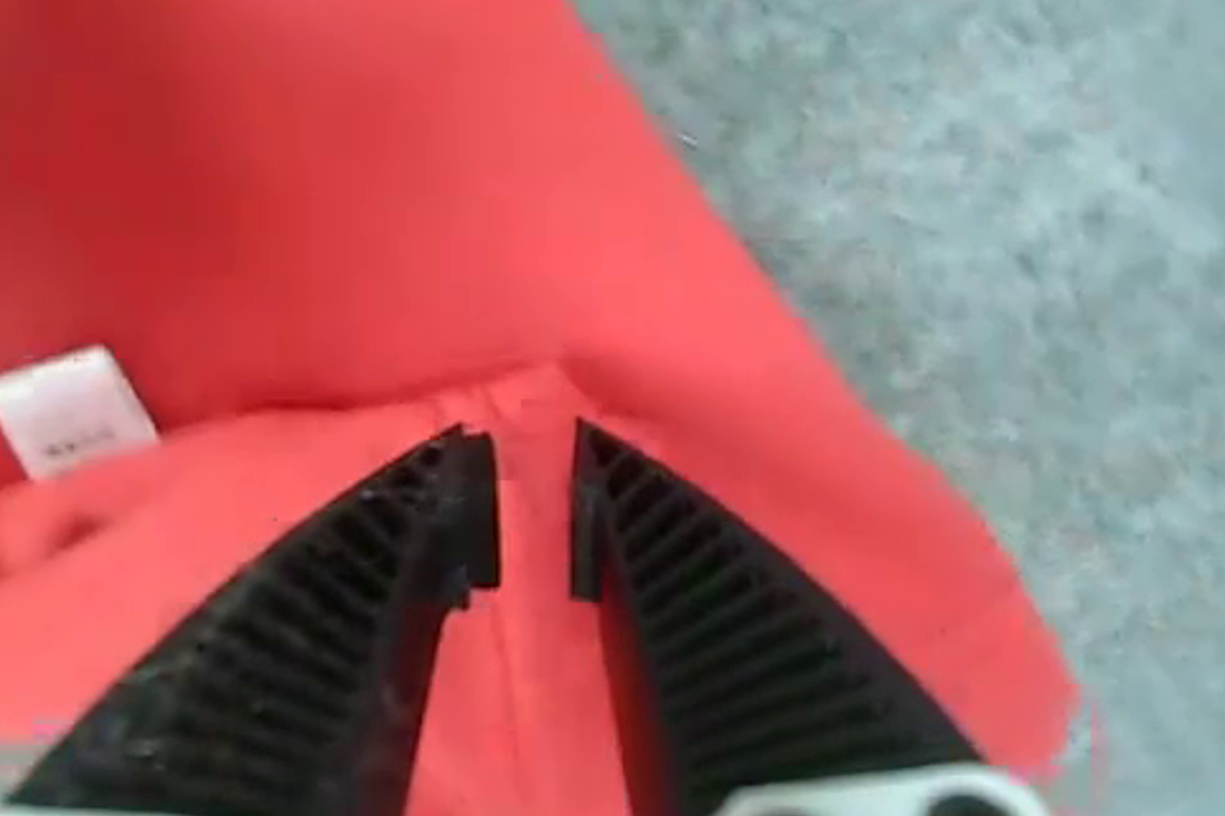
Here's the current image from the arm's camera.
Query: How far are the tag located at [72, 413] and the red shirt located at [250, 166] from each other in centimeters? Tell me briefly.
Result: About 4.3 cm, straight-line.
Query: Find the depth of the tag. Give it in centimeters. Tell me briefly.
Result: Looks like 15.7 cm.
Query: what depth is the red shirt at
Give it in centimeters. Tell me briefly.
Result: Close to 14.8 cm.
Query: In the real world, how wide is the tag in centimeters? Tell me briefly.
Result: My estimate is 1.9 cm.
